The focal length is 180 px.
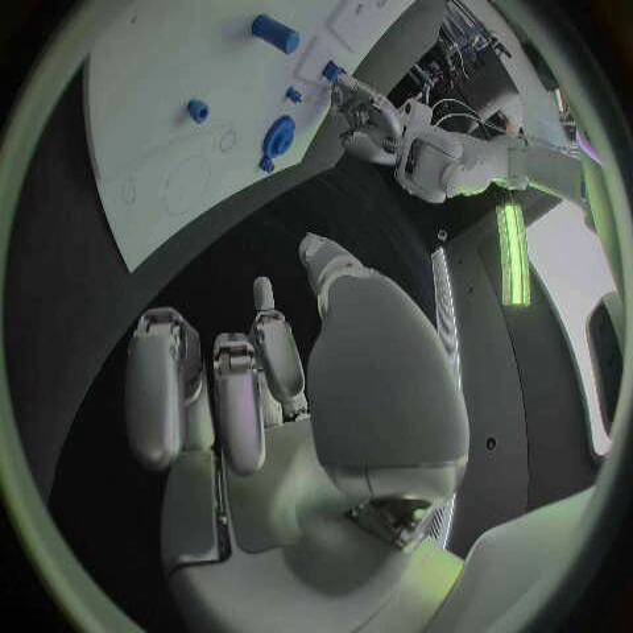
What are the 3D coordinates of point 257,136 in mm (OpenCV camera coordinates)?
(-73, -196, 188)

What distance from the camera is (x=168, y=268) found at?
0.745 feet

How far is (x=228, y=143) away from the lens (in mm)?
157

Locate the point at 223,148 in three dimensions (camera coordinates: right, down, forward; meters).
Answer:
(-0.103, -0.157, 0.157)

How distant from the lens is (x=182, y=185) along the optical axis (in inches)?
5.64

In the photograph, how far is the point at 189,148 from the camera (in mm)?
117

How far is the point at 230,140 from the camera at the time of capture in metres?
0.16

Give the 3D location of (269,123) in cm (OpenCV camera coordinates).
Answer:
(-5.7, -21.1, 18.4)

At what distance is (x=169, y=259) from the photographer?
221 millimetres

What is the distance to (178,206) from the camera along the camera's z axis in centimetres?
15.9

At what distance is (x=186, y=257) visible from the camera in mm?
258

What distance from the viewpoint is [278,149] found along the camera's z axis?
0.23 metres
